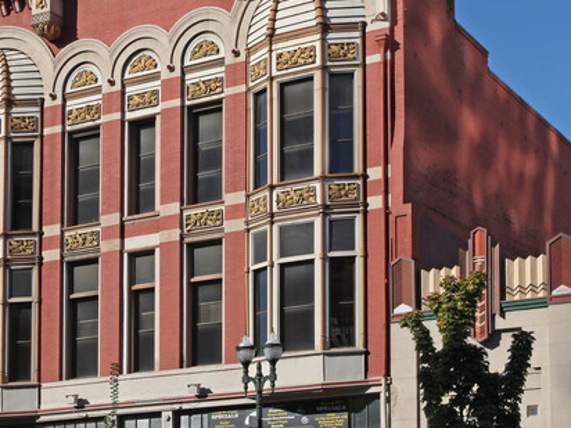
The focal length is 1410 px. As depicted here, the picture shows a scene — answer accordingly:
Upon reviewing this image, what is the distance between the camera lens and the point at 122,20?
42162 millimetres

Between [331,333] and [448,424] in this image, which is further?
[331,333]

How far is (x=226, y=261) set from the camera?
38732mm

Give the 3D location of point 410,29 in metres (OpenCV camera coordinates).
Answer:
(3.35, -4.92, 37.53)

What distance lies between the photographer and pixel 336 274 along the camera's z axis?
3669 cm

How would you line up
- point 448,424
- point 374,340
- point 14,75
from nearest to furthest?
point 448,424 < point 374,340 < point 14,75

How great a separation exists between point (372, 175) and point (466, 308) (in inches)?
338

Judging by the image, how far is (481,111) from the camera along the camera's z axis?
141 feet

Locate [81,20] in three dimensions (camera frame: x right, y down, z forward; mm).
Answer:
(-6301, -5981, 43091)

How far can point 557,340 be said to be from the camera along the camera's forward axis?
33389 millimetres

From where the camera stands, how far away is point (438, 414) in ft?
93.1

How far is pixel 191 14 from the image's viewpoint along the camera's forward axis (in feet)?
133

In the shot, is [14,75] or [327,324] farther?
[14,75]

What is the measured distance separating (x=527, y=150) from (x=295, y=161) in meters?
12.3

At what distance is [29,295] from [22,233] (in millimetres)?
1893

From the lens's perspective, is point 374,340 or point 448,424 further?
point 374,340

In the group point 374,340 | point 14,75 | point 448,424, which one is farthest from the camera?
point 14,75

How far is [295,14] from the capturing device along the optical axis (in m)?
38.0

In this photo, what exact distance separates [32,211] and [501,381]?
62.7 feet

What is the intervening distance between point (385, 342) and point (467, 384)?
293 inches

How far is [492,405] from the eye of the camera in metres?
28.3

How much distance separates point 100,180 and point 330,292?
901 cm

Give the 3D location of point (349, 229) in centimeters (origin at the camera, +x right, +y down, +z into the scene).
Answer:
(168, 40, 3677)
